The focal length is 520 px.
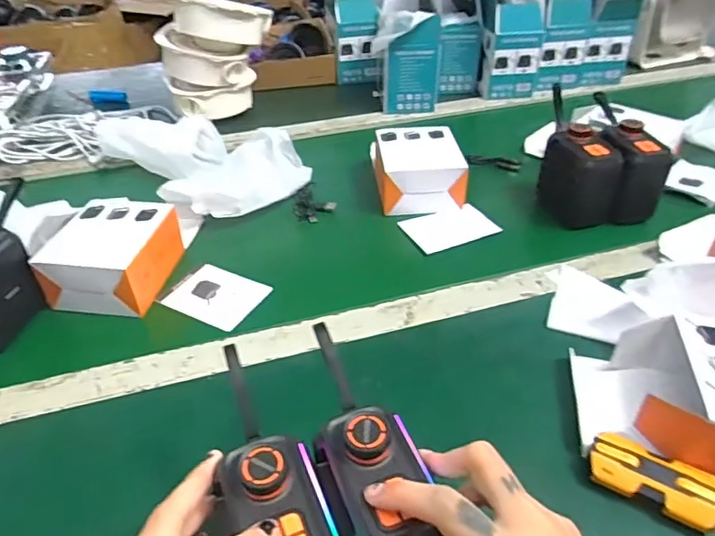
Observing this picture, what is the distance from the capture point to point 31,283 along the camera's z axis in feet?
1.65

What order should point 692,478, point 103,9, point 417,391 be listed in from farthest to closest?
point 103,9, point 417,391, point 692,478

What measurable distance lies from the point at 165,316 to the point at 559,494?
397mm

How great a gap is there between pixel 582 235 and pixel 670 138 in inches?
7.82

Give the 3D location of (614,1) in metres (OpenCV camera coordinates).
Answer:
(0.435, -0.452, 0.878)

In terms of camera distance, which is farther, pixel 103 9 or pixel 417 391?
pixel 103 9

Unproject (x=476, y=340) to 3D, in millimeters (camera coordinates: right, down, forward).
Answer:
(109, 66, 488)

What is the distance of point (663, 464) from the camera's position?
0.36m

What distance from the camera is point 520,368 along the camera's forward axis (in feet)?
1.50

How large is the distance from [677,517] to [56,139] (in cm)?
89.6

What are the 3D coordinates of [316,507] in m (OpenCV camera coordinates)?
(-0.021, 0.120, 0.269)

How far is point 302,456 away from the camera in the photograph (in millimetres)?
295

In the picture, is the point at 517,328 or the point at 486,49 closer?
the point at 517,328

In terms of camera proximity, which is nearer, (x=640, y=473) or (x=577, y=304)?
(x=640, y=473)

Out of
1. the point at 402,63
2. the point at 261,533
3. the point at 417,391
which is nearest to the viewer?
the point at 261,533

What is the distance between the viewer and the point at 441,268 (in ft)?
2.39

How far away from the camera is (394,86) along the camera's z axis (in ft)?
2.79

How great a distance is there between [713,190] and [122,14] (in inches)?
82.49

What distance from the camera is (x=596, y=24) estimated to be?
0.90 metres

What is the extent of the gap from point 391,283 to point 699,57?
88.1 cm

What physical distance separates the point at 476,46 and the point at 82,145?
26.12 inches

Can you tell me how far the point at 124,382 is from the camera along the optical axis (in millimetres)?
445

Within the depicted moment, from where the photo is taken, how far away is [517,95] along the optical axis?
3.030 ft
